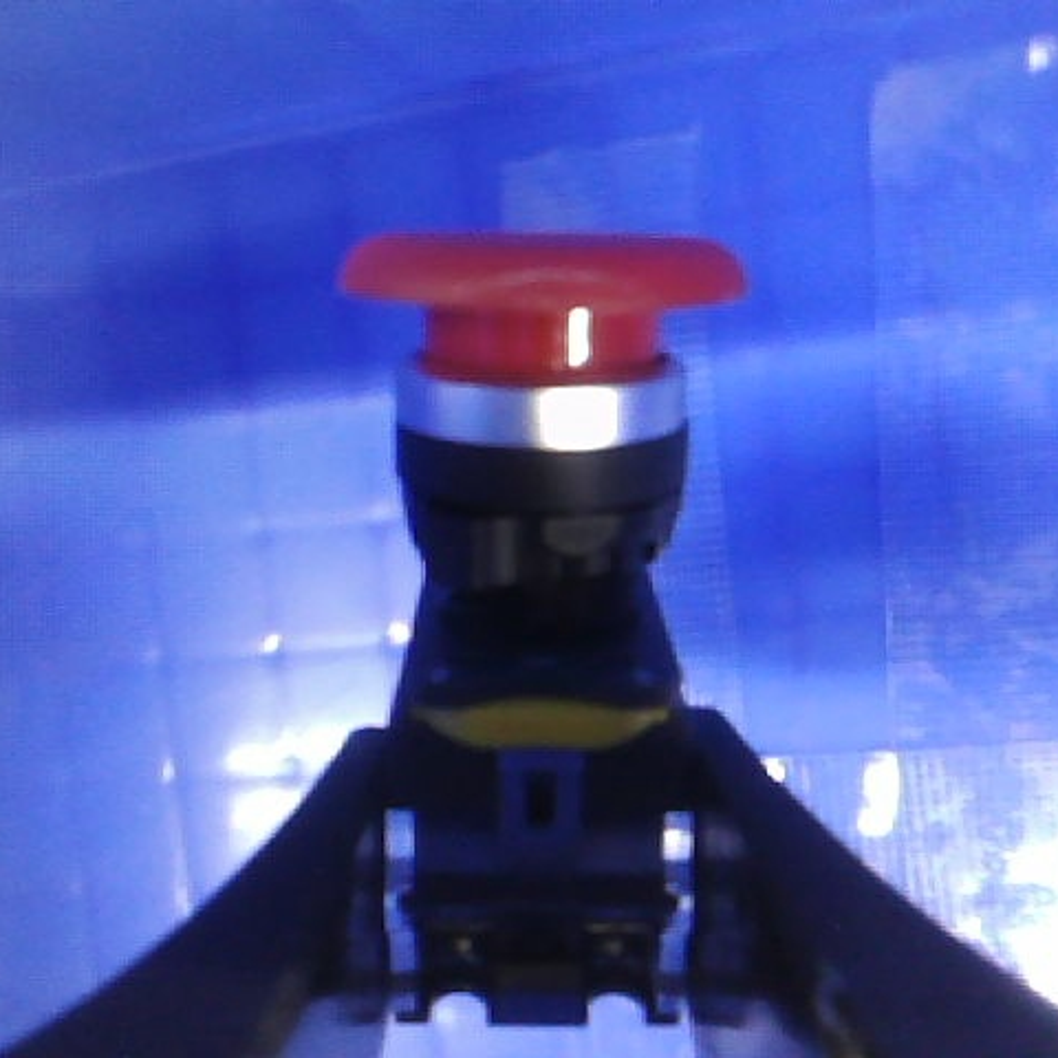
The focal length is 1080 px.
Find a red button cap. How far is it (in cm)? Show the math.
Location: (530, 309)
Edge pixels: (543, 234), (543, 382)
Apparent span = 382 - 234 = 148 px
Actual span ≈ 1.2 cm
Distance = focal length × actual span / apparent span = 1080 × 1.2 / 148 = 8.8 cm
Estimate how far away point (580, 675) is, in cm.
9.7
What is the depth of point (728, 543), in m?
0.172
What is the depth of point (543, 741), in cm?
9.5
